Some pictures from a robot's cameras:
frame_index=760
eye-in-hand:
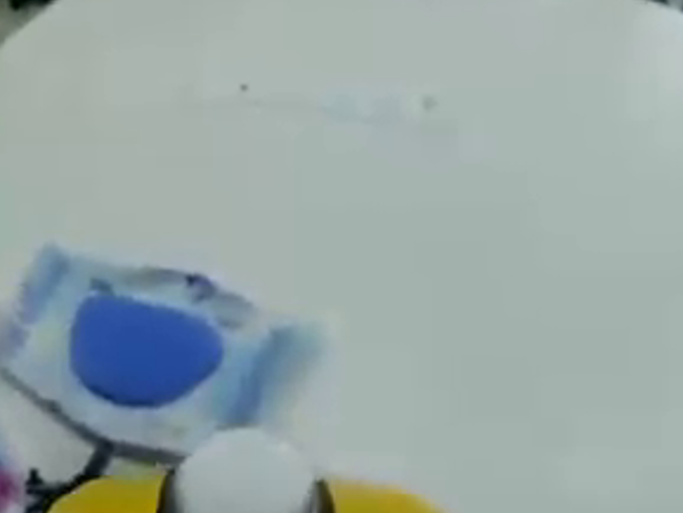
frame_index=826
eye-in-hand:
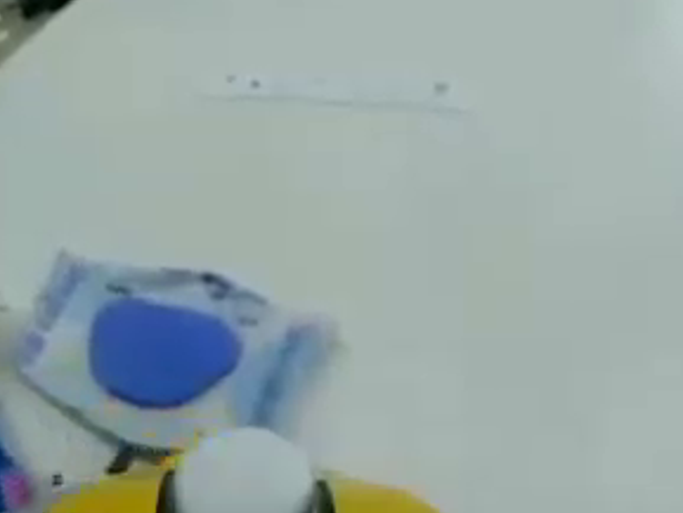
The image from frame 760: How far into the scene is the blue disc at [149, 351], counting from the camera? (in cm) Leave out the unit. 29.9
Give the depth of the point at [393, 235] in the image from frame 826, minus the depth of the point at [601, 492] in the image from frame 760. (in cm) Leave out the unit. 11.5
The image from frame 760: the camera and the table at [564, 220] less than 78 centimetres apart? yes
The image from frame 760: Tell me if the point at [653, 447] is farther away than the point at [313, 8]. no
